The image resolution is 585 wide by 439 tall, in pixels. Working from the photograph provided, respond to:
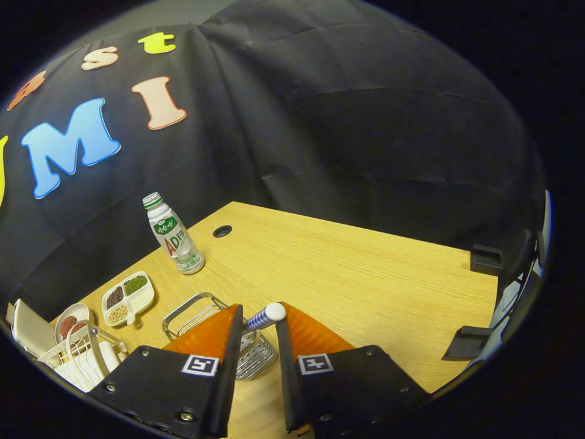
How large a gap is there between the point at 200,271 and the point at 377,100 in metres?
0.718

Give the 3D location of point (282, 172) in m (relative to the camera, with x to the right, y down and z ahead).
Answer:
(-0.038, -0.227, 0.815)

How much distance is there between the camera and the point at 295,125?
673 mm

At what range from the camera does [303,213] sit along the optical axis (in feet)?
2.908

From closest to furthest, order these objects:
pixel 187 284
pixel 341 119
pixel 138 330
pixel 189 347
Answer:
pixel 189 347 < pixel 138 330 < pixel 187 284 < pixel 341 119

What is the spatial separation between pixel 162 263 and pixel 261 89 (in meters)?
0.788

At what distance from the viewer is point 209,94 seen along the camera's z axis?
667mm

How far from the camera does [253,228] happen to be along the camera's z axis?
0.507 metres

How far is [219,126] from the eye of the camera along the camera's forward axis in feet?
2.429

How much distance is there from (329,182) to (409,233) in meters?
0.382

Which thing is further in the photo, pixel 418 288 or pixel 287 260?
pixel 287 260

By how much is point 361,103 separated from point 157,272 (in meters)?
0.802

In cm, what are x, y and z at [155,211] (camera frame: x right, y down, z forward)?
(-24.3, -1.8, 29.7)

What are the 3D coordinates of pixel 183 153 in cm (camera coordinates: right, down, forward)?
(-40.7, -29.8, 64.8)

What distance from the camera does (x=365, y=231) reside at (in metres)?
0.385

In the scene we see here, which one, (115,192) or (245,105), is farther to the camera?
(245,105)

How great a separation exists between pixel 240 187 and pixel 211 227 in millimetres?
360

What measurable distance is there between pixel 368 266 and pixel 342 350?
25.2cm

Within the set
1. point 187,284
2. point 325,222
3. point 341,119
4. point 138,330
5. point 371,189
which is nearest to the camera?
point 138,330

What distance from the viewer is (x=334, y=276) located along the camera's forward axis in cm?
30.1

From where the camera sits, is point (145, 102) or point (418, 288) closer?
point (418, 288)

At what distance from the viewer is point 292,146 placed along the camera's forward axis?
0.732 metres

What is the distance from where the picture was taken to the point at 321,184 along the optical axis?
2.531ft
